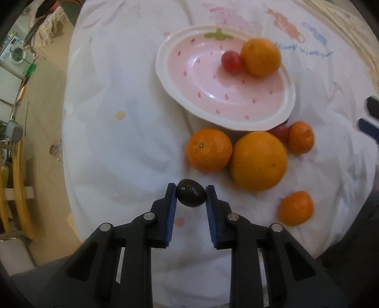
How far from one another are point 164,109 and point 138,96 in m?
0.036

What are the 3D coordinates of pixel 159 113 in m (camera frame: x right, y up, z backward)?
(-0.034, 0.043, -0.156)

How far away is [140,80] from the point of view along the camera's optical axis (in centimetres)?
15.9

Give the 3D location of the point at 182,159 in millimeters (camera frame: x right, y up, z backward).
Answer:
(-8, -8, -153)

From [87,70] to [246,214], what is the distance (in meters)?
0.280

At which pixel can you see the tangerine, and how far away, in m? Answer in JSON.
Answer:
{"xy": [209, 150], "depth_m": 0.129}

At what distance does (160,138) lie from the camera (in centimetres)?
15.2

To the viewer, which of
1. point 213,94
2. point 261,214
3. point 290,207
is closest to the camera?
point 290,207

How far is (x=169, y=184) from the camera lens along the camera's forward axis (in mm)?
116

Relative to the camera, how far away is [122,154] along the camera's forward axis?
0.447 feet

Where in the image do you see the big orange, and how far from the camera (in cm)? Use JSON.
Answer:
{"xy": [259, 161], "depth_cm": 11.8}

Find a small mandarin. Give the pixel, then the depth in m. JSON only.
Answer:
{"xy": [301, 137], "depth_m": 0.139}

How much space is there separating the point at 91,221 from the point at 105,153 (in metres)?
0.078

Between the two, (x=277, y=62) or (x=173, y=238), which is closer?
(x=173, y=238)

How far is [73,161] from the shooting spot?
132 mm

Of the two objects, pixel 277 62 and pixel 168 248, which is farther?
pixel 277 62

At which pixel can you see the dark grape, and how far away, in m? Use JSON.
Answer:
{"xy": [191, 196], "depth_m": 0.108}

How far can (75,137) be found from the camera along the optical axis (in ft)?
0.452

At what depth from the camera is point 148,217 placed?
0.075 m

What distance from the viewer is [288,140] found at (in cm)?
15.5

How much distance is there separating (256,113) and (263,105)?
0.022m

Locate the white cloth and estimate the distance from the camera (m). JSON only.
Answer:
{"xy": [113, 151], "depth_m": 0.134}
